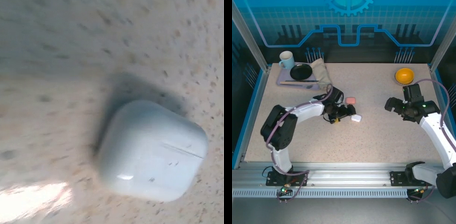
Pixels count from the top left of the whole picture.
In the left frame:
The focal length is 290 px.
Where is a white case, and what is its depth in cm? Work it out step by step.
Pixel: (152, 151)
Edge pixels: (129, 195), (171, 111)
Span in the image = sqrt((171 - 129)^2 + (195 - 111)^2) = 94 px
Actual span: about 4.3 cm
Depth = focal length * actual span / span in the image = 290 * 4.3 / 94 = 13.3 cm
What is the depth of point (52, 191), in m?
0.130
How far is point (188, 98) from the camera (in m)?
0.157
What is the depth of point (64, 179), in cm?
13.1
